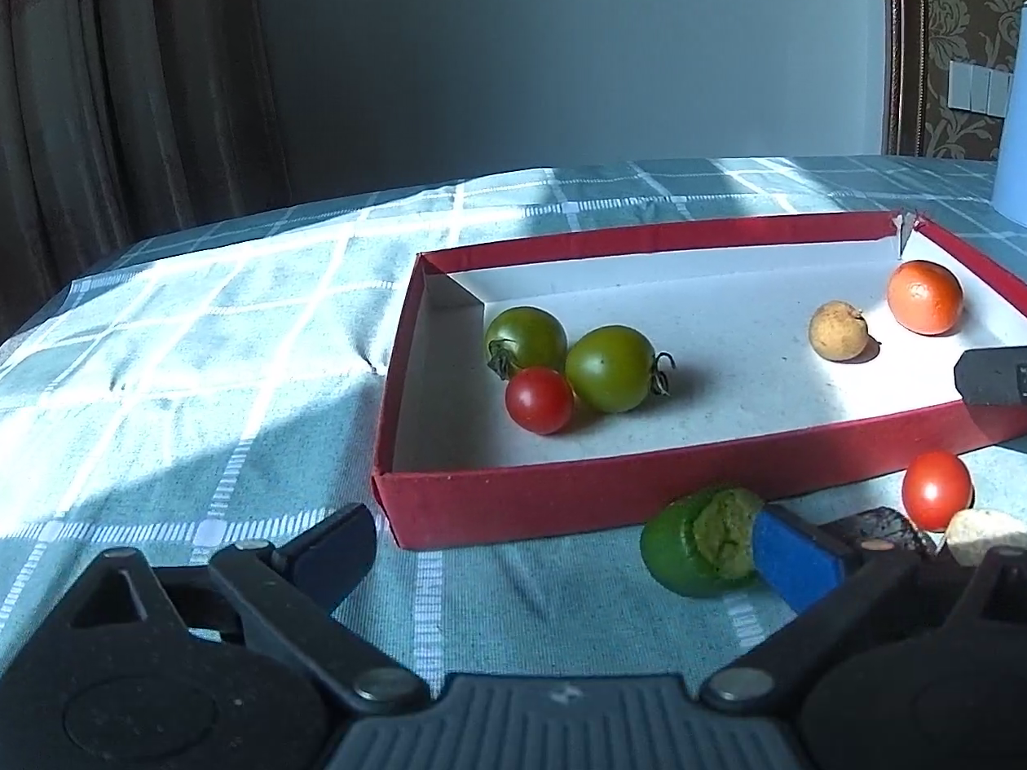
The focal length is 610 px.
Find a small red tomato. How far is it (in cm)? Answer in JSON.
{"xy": [539, 395], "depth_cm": 22.6}
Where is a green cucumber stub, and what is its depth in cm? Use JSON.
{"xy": [697, 550], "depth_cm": 15.3}
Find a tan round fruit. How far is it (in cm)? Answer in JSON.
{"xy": [837, 329], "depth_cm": 25.7}
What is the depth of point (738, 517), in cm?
15.7
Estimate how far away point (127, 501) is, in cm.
20.6
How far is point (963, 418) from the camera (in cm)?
18.8
